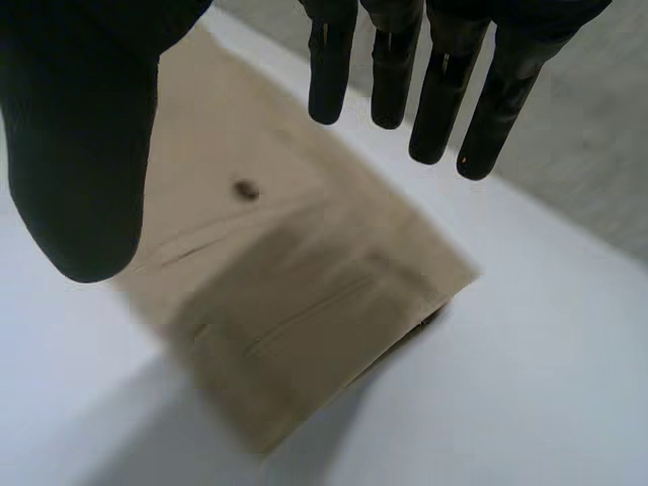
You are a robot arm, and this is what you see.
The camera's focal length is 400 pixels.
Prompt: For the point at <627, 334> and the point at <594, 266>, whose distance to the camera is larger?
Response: the point at <594, 266>

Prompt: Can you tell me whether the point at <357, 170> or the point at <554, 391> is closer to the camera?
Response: the point at <554, 391>

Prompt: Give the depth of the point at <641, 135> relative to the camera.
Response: 55.7 centimetres

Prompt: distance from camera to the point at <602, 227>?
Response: 62.2 centimetres

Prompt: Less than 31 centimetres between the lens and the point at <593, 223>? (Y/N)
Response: N

